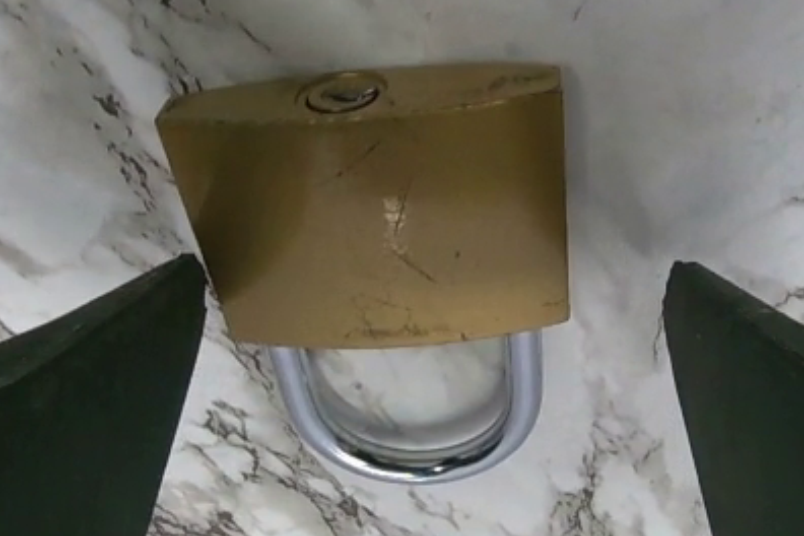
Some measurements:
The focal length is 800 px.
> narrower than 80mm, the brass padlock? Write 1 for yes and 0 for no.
1
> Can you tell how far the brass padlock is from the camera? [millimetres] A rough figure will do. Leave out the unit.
134
